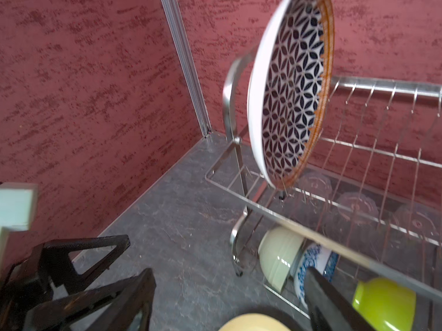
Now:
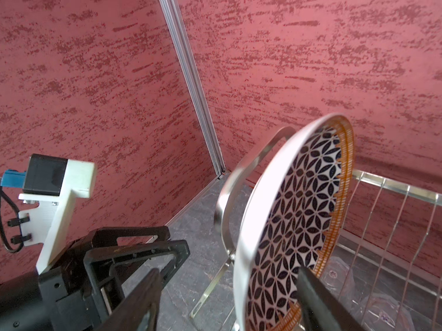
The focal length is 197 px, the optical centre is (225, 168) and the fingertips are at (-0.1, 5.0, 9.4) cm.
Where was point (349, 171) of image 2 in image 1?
[329, 70]
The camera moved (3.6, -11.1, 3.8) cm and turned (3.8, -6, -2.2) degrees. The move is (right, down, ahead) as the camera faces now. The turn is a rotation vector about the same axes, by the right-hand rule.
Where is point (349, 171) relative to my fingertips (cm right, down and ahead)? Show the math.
In image 1: (329, 70)
Lens distortion: small, but non-square pixels can throw off triangulation
Depth ~ 23.5 cm
Right of the camera = (x - centre x) * depth / focal length = (349 - 225) * 23.5 / 197 = 14.8 cm
Down from the camera = (y - centre y) * depth / focal length = (171 - 168) * 23.5 / 197 = 0.4 cm
From the fingertips = (right, down, depth) - fingertips = (14.8, 0.4, 23.5) - (-0.1, 5.0, 9.4) = (14.9, -4.6, 14.1) cm
If I closed now, would that point be between the fingertips? no
